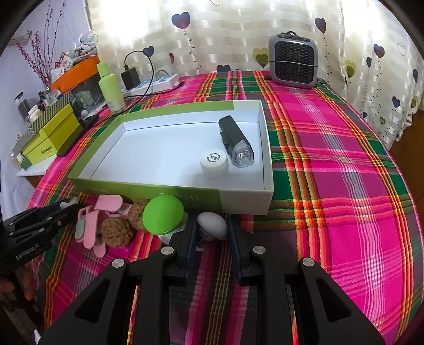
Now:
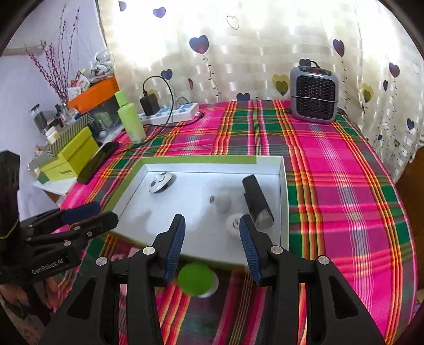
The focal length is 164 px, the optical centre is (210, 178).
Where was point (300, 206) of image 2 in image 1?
[283, 146]
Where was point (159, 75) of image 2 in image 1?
[141, 50]
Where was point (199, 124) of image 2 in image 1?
[178, 91]
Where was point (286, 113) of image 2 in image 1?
[266, 80]
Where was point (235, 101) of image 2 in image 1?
[215, 72]
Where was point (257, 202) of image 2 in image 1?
[234, 137]
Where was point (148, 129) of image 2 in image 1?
[128, 101]
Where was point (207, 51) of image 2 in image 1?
[188, 26]
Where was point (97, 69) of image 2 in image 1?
[81, 49]
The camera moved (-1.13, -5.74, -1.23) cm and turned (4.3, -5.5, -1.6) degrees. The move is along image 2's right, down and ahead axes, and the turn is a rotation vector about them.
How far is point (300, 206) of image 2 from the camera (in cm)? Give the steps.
Match in image 1: (283, 146)
Lens distortion: too large to triangulate
Estimated depth: about 18.3 cm
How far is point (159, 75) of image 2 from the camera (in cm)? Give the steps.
Match in image 1: (141, 50)
Lens distortion: too large to triangulate
Estimated depth: about 50.1 cm
